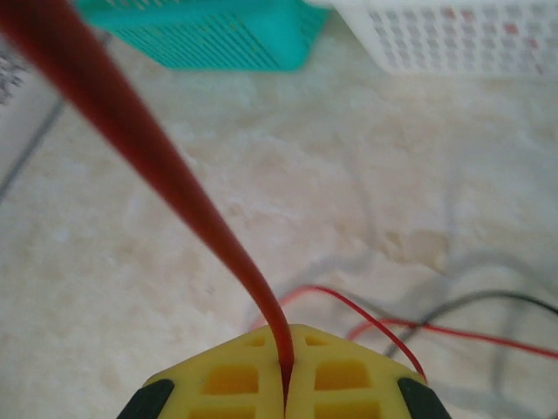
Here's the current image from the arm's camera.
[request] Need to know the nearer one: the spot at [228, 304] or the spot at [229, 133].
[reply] spot at [228, 304]
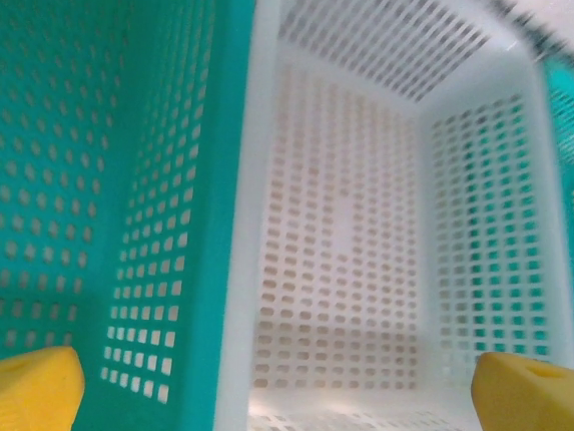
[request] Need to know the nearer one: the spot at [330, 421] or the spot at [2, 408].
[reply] spot at [2, 408]
